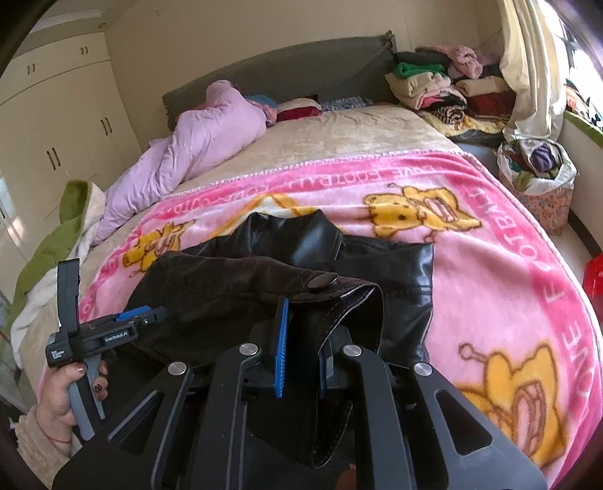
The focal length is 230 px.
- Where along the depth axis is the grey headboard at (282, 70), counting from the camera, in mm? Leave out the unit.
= 1474
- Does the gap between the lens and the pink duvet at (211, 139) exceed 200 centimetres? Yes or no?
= No.
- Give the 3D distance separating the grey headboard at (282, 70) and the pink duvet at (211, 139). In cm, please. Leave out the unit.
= 118.1
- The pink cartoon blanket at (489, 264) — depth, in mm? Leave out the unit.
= 238
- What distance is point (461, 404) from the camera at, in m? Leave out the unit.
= 0.043
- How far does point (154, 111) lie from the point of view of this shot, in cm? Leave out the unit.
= 188.5
